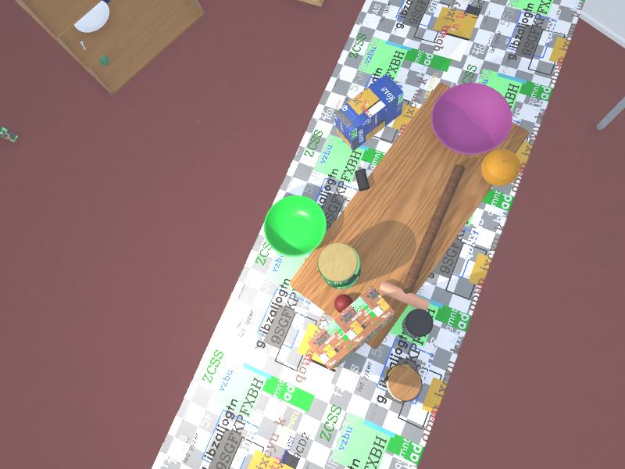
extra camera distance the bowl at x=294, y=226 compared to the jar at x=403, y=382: 20.6 cm.
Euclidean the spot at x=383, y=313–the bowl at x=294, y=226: 36.0 cm.
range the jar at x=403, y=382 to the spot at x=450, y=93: 66.5 cm.
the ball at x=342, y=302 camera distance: 102.6 cm.
